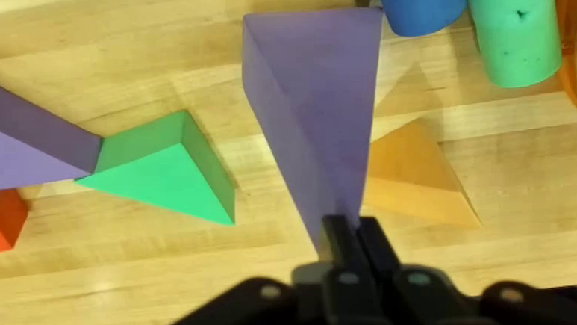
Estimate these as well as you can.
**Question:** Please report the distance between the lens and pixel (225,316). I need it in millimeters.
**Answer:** 107

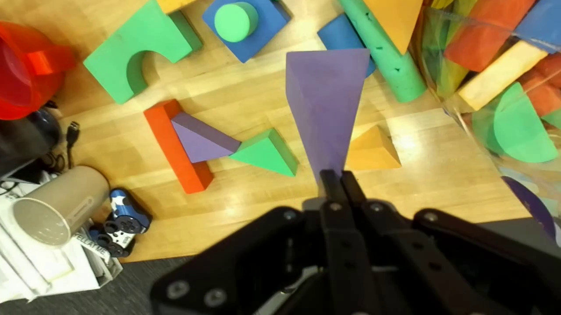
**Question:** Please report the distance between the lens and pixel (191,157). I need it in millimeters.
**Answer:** 484

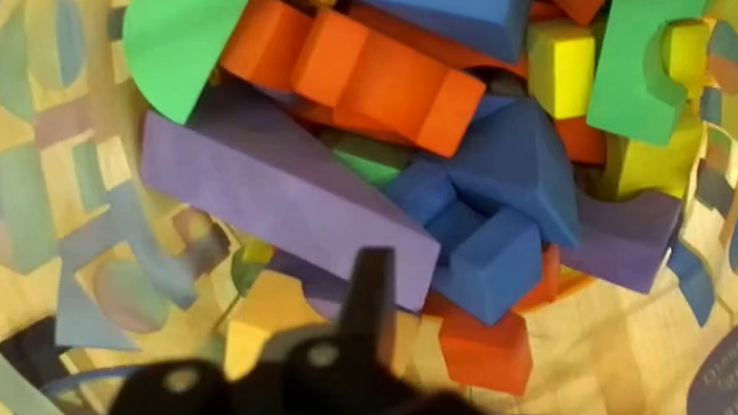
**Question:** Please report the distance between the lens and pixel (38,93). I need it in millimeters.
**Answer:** 312

